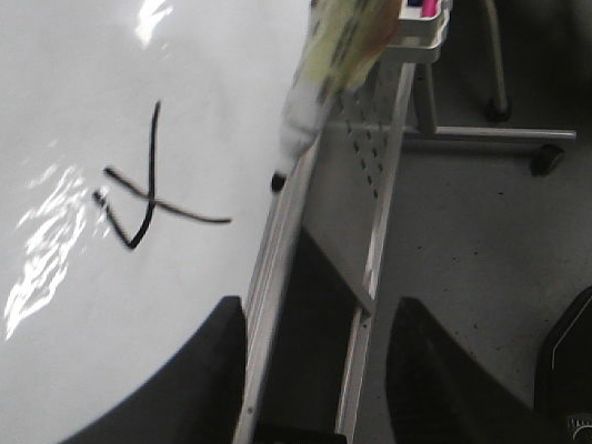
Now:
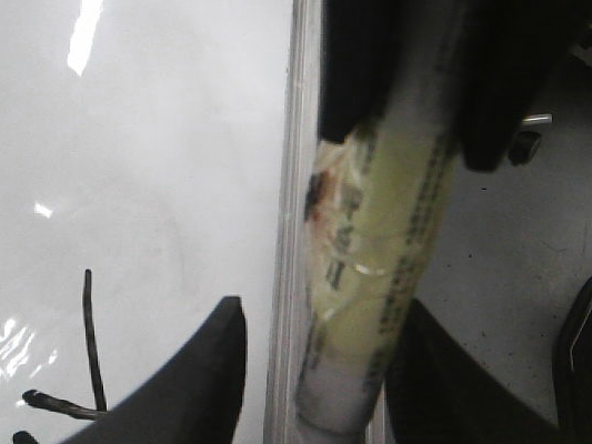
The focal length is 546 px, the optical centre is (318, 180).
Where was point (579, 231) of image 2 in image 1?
[584, 246]
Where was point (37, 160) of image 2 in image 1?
[135, 17]
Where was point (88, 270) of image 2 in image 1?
[158, 101]
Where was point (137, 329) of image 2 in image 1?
[185, 151]
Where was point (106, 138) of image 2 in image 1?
[183, 15]
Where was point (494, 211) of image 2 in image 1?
[506, 215]
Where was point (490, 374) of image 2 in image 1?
on the gripper
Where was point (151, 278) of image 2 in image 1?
[200, 120]
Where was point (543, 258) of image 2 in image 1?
[545, 265]
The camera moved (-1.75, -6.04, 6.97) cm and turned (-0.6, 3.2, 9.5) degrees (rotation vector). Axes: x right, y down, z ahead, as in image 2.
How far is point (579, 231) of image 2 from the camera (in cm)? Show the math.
Match in image 1: (584, 246)
Lens distortion: small
With the camera's turn undone = (584, 246) rotated by (0.6, -3.2, -9.5) degrees = (554, 197)
Parallax in y = 197 - 231 = -34 px
Pixels from centre = 197 - 180 = 17 px
Depth = (focal length * move down - pixels from centre * move ahead) / parallax = (546 * (-6.04) - 17 * 6.97) / (-34) = (-3297.84 - 118.49) / (-34) = -3416.33 / (-34) = 100.5 cm
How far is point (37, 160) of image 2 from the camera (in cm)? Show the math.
Match in image 1: (135, 17)
Lens distortion: small
With the camera's turn undone = (135, 17) rotated by (0.6, -3.2, -9.5) degrees = (74, 43)
Parallax in y = 43 - 160 = -117 px
Pixels from centre = 43 - 180 = -137 px
Depth = (focal length * move down - pixels from centre * move ahead) / parallax = (546 * (-6.04) - (-137) * 6.97) / (-117) = (-3297.84 - (-954.89)) / (-117) = -2342.95 / (-117) = 20.0 cm
